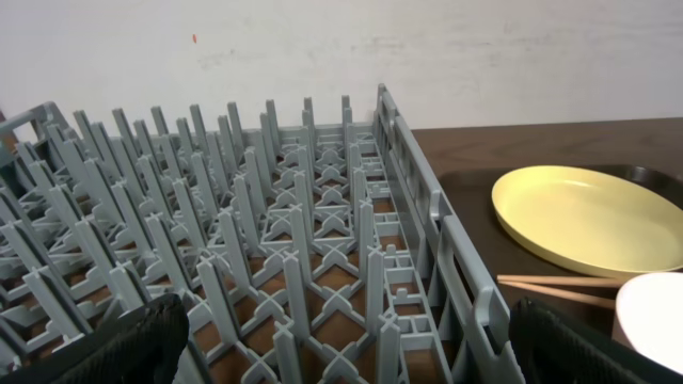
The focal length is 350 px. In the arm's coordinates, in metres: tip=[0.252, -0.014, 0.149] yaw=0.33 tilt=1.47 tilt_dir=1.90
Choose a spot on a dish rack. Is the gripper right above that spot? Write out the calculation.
Dish rack: pixel (188, 213)
Spot straight below the gripper: below the picture
Offset right in the picture: about -0.150 m
Offset up in the picture: about 0.201 m
Picture right, in the arm's axes = (cos(yaw), sin(yaw)) = (cos(0.33), sin(0.33)) = (0.946, 0.324)
Picture up, in the arm's axes = (-sin(yaw), cos(yaw)) = (-0.324, 0.946)
Move = offset right * picture right + offset up * picture up = -0.150 * (0.946, 0.324) + 0.201 * (-0.324, 0.946) = (-0.207, 0.142) m
Target = tip + move = (0.252, -0.014) + (-0.207, 0.142) = (0.045, 0.128) m
Length of the move = sqrt((-0.207)^2 + 0.142^2) = 0.251 m
Lined up (within 0.02 m)? 0.251 >= 0.02, so no
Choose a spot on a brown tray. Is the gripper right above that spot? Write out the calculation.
Brown tray: pixel (508, 259)
Spot straight below the gripper: below the picture
Offset right in the picture: about 0.152 m
Offset up in the picture: about 0.182 m
Picture right, in the arm's axes = (cos(yaw), sin(yaw)) = (cos(0.33), sin(0.33)) = (0.946, 0.324)
Picture up, in the arm's axes = (-sin(yaw), cos(yaw)) = (-0.324, 0.946)
Move = offset right * picture right + offset up * picture up = 0.152 * (0.946, 0.324) + 0.182 * (-0.324, 0.946) = (0.085, 0.221) m
Target = tip + move = (0.252, -0.014) + (0.085, 0.221) = (0.337, 0.207) m
Length of the move = sqrt(0.085^2 + 0.221^2) = 0.237 m
Lined up (within 0.02 m)? 0.237 >= 0.02, so no
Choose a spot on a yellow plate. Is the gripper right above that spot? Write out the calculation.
Yellow plate: pixel (584, 218)
Spot straight below the gripper: below the picture
Offset right in the picture: about 0.258 m
Offset up in the picture: about 0.241 m
Picture right, in the arm's axes = (cos(yaw), sin(yaw)) = (cos(0.33), sin(0.33)) = (0.946, 0.324)
Picture up, in the arm's axes = (-sin(yaw), cos(yaw)) = (-0.324, 0.946)
Move = offset right * picture right + offset up * picture up = 0.258 * (0.946, 0.324) + 0.241 * (-0.324, 0.946) = (0.166, 0.312) m
Target = tip + move = (0.252, -0.014) + (0.166, 0.312) = (0.418, 0.298) m
Length of the move = sqrt(0.166^2 + 0.312^2) = 0.353 m
Lined up (within 0.02 m)? 0.353 >= 0.02, so no
